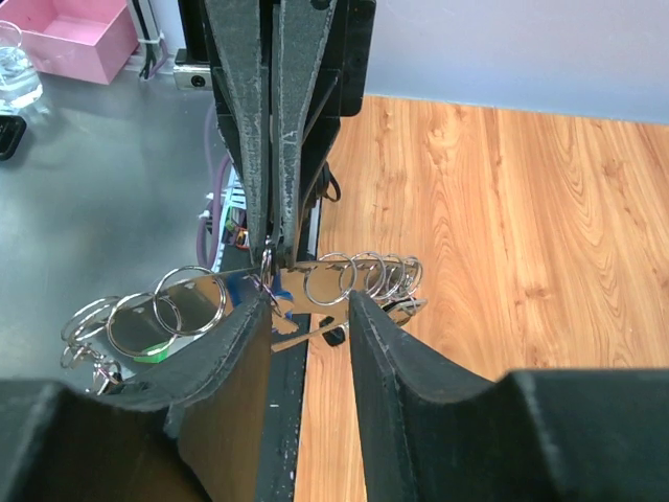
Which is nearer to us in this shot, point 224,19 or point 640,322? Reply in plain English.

The nearer one is point 224,19.

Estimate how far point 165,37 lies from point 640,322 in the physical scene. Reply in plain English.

~794 mm

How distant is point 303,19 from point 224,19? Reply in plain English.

Estimated: 23 mm.

